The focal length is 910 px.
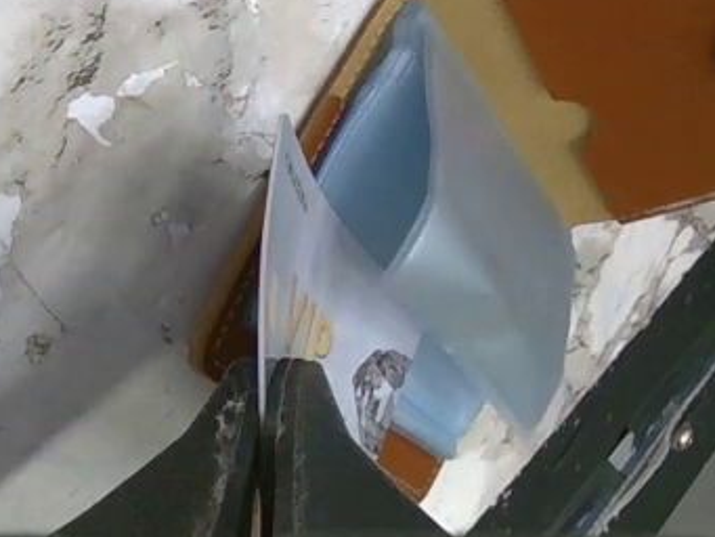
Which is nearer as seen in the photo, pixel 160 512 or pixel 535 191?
pixel 160 512

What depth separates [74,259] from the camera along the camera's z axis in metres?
0.143

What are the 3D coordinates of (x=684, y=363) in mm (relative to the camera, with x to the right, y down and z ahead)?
(129, 38, 364)

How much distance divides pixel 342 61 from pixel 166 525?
11.5cm

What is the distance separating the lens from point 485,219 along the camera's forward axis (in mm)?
187

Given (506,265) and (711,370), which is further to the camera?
(711,370)

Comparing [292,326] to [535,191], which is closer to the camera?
[292,326]

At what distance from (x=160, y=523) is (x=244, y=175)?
0.094 metres

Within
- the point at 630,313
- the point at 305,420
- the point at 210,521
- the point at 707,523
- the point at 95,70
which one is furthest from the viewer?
the point at 707,523

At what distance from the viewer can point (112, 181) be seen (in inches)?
5.69

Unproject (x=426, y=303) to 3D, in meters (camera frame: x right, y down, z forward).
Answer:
(0.014, 0.007, 0.183)

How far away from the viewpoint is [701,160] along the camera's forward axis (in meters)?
0.203

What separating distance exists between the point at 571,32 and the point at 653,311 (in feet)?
0.553

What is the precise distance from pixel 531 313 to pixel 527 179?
30 millimetres

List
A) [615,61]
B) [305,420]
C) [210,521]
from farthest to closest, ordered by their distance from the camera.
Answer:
[615,61] > [305,420] > [210,521]

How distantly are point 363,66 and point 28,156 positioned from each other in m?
0.068

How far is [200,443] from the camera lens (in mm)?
103

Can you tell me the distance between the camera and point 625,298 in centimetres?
30.6

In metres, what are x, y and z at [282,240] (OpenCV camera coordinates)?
(-0.012, -0.005, 0.145)

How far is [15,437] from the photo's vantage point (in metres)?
0.145

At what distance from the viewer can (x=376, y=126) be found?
6.73 inches

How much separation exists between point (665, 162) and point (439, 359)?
67 millimetres

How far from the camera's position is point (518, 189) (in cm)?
19.7
